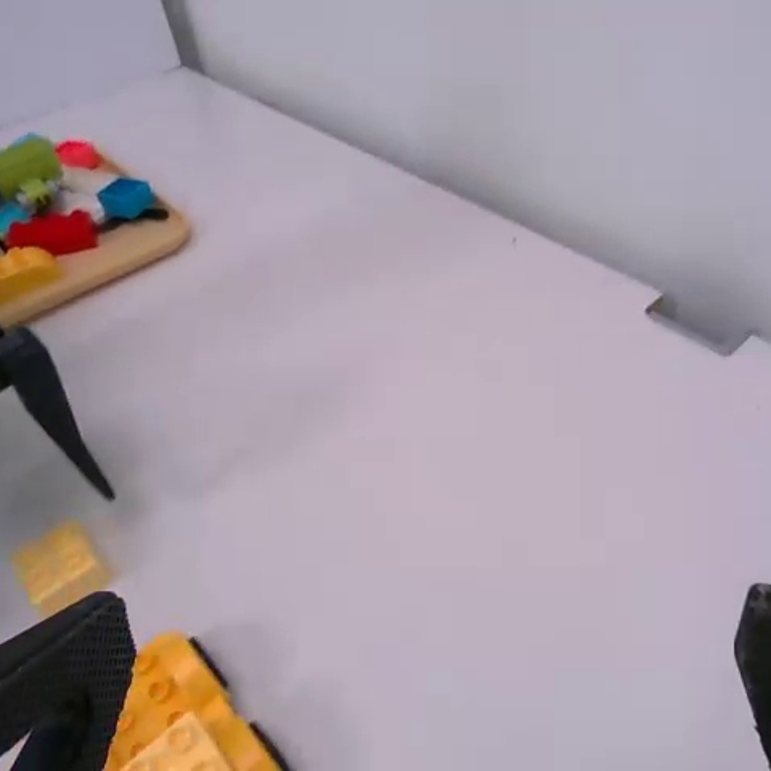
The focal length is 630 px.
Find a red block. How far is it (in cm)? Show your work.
Location: (63, 233)
Endpoints: (7, 242), (95, 228)
Apparent size = √((95 - 7)² + (242 - 228)²) = 89 px
Real size ≈ 6.8 cm
Depth = focal length × real size / apparent size = 630 × 6.8 / 89 = 48.1 cm
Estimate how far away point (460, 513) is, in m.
0.333
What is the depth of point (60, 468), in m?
0.368
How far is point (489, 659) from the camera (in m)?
0.280
